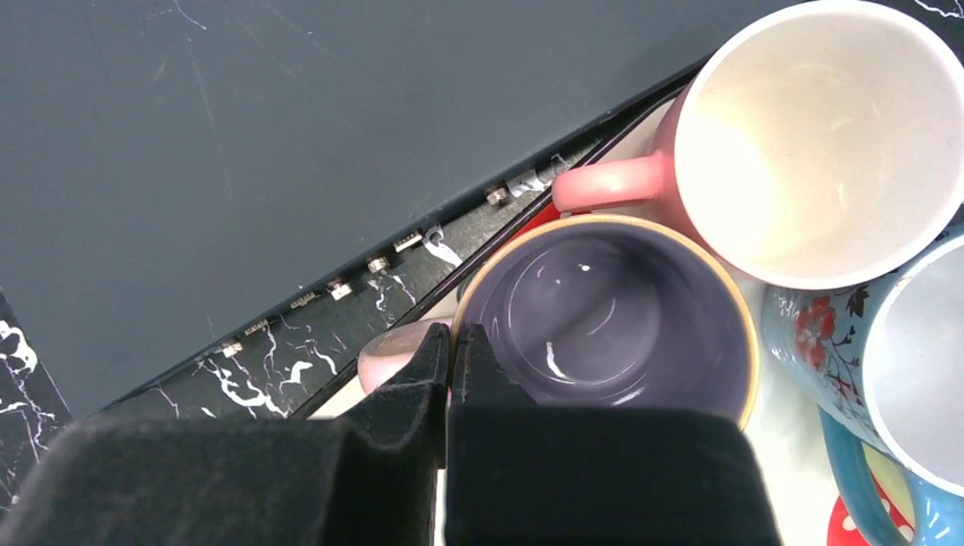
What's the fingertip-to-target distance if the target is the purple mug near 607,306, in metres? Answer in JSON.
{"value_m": 0.069}
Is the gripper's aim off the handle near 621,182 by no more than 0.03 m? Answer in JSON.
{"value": false}
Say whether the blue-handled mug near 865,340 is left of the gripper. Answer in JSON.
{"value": false}
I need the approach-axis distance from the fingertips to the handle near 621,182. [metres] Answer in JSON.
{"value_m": 0.045}
